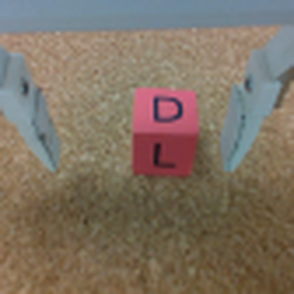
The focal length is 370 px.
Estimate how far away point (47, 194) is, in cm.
20.0
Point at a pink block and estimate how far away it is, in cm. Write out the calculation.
Location: (166, 124)
Edges: (166, 89), (166, 173)
Span in pixels = 173 - 89 = 84 px
Physical span ≈ 4.6 cm
Distance = focal length × physical span / span in pixels = 370 × 4.6 / 84 = 20.3 cm
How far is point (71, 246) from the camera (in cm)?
18.2
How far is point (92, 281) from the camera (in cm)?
17.2
